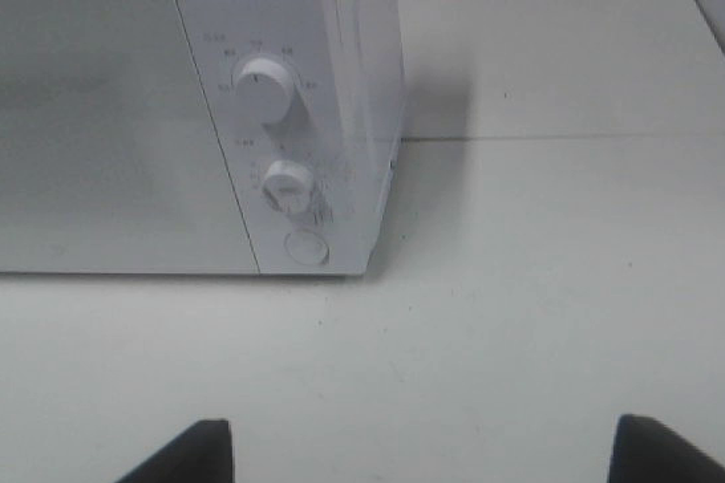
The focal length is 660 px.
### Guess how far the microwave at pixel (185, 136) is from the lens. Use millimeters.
The microwave at pixel (185, 136) sits about 475 millimeters away.

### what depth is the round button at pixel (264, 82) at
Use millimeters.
Around 425 millimeters.

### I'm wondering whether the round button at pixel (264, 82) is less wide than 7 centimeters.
Yep.

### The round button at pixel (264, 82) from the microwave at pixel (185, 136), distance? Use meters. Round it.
About 0.09 meters, straight-line.

